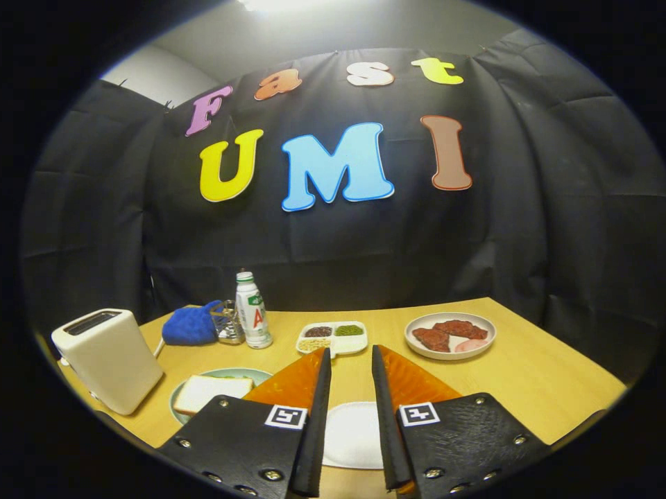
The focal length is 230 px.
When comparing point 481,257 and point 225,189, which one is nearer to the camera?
point 481,257

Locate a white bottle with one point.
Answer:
(252,311)

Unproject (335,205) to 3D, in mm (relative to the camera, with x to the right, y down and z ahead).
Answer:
(6, -146, 645)

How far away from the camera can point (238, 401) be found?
64 mm

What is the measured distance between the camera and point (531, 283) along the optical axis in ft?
1.751

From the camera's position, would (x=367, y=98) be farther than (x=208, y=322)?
Yes

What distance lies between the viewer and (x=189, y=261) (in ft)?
2.546

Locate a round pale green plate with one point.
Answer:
[182,417]

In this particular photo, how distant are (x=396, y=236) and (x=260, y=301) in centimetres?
40.8

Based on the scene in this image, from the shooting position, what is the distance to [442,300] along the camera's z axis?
616 millimetres

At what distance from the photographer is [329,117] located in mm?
635

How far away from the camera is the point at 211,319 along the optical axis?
0.490 m

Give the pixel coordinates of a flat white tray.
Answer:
(353, 433)

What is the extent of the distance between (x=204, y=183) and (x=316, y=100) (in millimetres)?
541

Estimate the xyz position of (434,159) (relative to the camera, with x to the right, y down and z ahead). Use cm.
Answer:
(29.3, -31.0, 57.6)

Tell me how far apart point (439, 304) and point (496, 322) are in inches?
8.26

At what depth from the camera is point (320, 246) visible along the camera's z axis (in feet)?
2.175

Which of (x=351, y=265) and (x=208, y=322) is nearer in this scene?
(x=208, y=322)

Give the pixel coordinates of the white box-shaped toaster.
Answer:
(110, 360)

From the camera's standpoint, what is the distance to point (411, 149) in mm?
587

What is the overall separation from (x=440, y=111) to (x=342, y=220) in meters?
0.544

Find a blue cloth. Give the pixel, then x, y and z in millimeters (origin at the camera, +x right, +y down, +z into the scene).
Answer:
(190,325), at (-367, 212, 463)
